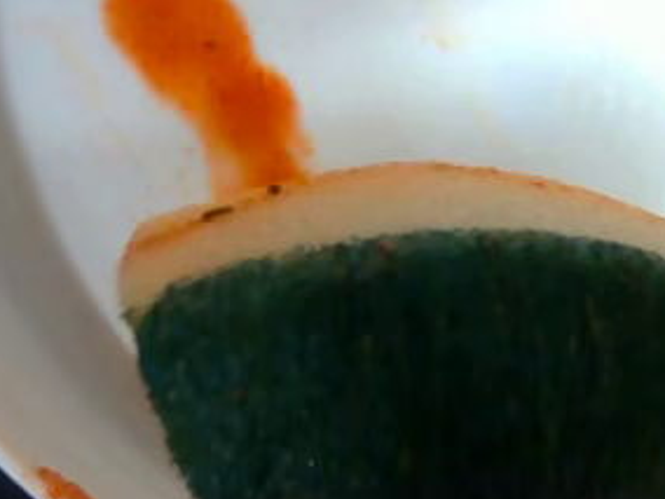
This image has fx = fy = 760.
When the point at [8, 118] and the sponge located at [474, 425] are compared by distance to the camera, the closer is the sponge located at [474, 425].
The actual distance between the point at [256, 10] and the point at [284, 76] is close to 0.4 inches.
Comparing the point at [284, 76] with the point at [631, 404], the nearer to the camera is the point at [631, 404].
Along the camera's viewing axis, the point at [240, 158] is 4.9 inches out.
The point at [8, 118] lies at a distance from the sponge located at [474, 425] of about 3.4 inches.
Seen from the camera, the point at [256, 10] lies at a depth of 5.1 inches.
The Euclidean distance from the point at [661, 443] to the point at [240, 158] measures 3.4 inches.
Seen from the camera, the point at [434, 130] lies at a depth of 5.5 inches.
